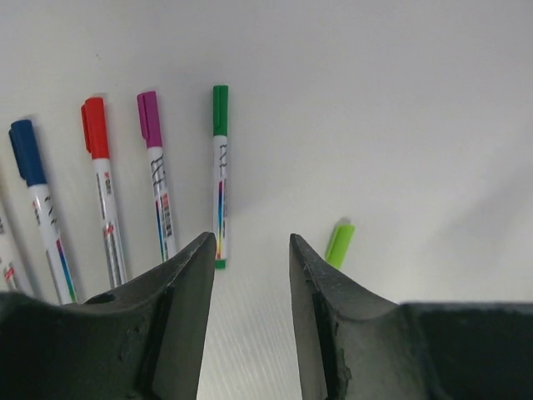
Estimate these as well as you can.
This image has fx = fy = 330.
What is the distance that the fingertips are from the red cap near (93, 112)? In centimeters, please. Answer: 15.4
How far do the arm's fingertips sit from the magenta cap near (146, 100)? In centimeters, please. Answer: 14.6
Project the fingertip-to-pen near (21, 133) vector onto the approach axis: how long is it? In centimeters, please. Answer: 7.7
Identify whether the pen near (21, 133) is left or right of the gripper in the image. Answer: left
